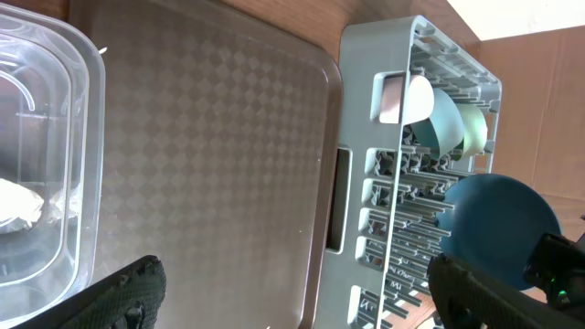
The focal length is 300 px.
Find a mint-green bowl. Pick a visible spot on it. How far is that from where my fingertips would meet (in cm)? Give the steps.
Where the fingertips would meet: pixel (291, 270), depth ≈ 9.5 cm
Mint-green bowl: pixel (476, 129), depth ≈ 54.3 cm
Forward = object depth - fingertip depth = 54.3 - 9.5 = 44.8 cm
Right of the fingertips ≈ 33.7 cm
Down from the fingertips ≈ -10.0 cm
Distance = √(forward² + right² + down²) = √(44.8² + 33.7² + (-10.0)²) = 56.9 cm
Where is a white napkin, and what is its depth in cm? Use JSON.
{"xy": [17, 203], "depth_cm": 18.2}
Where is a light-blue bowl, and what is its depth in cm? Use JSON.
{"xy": [442, 129], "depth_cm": 43.6}
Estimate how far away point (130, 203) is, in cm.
24.8
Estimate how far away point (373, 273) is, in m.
0.388
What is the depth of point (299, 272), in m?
0.411
